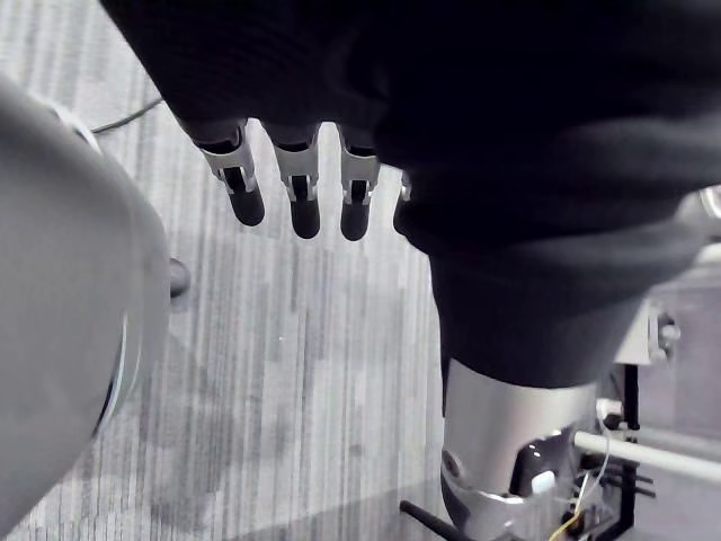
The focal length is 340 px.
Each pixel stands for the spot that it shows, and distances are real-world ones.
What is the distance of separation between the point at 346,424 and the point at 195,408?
1.007 ft

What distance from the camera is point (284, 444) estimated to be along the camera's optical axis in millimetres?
652

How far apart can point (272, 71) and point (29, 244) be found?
0.178 metres

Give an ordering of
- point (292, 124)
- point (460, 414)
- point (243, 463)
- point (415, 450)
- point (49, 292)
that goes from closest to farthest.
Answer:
point (292, 124) < point (460, 414) < point (49, 292) < point (243, 463) < point (415, 450)

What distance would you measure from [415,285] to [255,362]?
40.9 centimetres

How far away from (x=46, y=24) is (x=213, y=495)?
75.1cm

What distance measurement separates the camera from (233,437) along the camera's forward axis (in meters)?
0.601

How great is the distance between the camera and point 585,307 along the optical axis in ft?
0.228

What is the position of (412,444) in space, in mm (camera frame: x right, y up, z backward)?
(110, -408, -833)

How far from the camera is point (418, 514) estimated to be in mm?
747

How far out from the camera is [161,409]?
1.769 ft

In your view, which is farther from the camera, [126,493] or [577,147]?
[126,493]

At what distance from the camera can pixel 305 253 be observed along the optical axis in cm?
67.0

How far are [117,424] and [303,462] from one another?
33.4cm

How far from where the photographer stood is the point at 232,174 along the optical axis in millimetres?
130

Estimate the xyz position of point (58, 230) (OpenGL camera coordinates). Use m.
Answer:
(-0.163, 0.025, -0.177)

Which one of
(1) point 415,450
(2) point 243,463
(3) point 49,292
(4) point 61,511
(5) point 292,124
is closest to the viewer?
(5) point 292,124

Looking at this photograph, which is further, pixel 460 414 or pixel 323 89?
pixel 460 414

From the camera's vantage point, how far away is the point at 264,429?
24.82 inches

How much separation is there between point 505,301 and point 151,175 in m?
0.600

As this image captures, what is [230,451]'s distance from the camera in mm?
597

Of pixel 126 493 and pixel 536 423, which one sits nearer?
pixel 536 423

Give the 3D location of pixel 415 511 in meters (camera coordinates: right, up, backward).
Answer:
(0.107, -0.530, -0.771)
